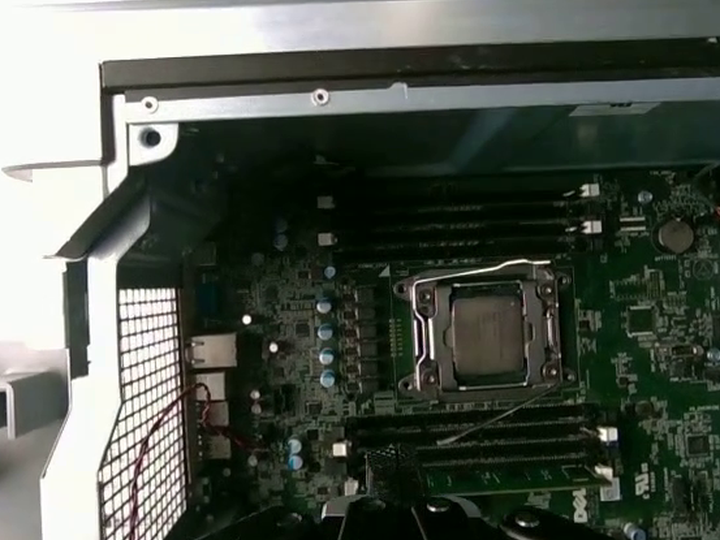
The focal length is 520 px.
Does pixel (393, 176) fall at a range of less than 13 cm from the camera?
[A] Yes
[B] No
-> [B] No
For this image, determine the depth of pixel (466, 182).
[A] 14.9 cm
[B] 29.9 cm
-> [B] 29.9 cm
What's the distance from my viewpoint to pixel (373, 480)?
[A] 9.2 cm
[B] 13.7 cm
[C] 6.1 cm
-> [B] 13.7 cm
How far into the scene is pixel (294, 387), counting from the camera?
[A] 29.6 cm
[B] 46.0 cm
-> [A] 29.6 cm
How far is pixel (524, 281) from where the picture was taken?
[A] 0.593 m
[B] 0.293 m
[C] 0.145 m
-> [B] 0.293 m
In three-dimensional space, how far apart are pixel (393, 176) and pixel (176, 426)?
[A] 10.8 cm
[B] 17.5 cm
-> [B] 17.5 cm
